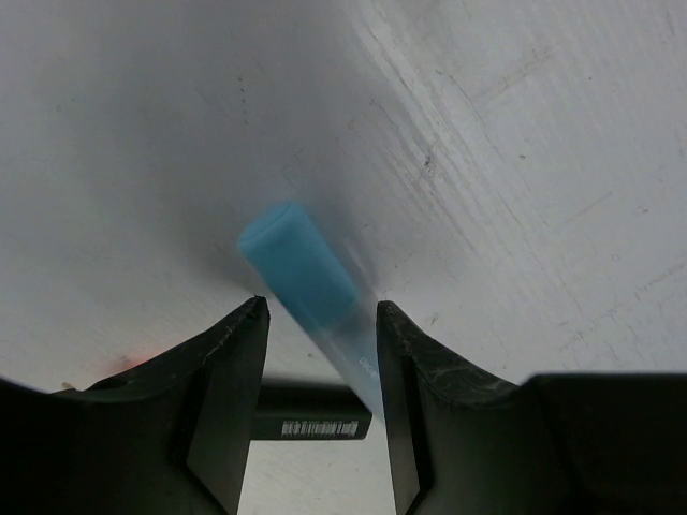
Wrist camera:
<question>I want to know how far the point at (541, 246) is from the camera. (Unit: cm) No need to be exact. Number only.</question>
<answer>16</answer>
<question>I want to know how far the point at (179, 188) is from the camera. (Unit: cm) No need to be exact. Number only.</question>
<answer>13</answer>
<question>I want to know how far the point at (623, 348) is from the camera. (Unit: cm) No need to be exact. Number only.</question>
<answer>19</answer>
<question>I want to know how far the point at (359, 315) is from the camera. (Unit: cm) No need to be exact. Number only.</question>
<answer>15</answer>
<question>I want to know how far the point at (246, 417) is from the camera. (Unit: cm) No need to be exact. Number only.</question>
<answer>12</answer>
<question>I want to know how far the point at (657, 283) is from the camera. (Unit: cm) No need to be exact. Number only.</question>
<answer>17</answer>
